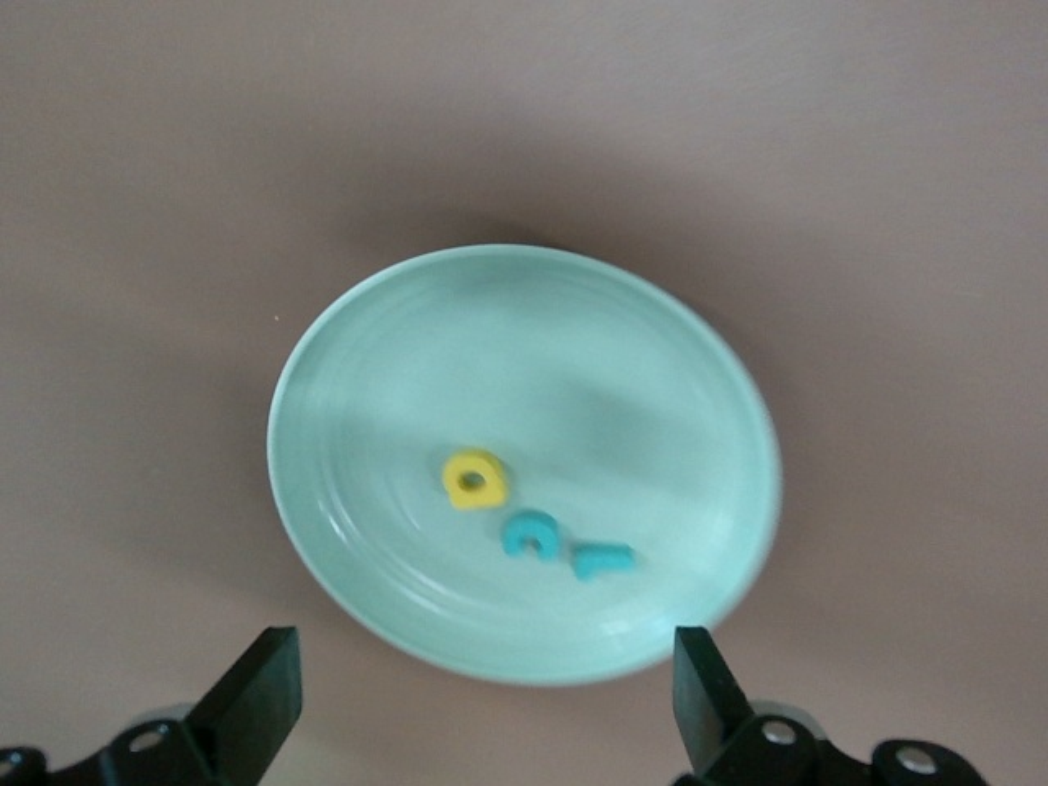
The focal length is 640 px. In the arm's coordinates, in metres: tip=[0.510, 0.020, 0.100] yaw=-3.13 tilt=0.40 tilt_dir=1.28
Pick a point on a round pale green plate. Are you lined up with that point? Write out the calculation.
Round pale green plate: pixel (544, 359)
Spot straight below the gripper: (536, 431)
Gap right in the image: about 0.004 m
Gap up in the image: about 0.032 m
Image right, in the arm's axes = (cos(yaw), sin(yaw)) = (cos(-3.13), sin(-3.13)) = (-1.000, -0.012)
Image up, in the arm's axes = (-sin(yaw), cos(yaw)) = (0.012, -1.000)
Move = gap right * image right + gap up * image up = 0.004 * (-1.000, -0.012) + 0.032 * (0.012, -1.000) = (-0.004, -0.032) m
Target = tip + move = (0.510, 0.020) + (-0.004, -0.032) = (0.506, -0.012) m
Length of the move = sqrt((-0.004)^2 + (-0.032)^2) = 0.032 m
Lined up (within 0.02 m)? 0.032 >= 0.02, so no
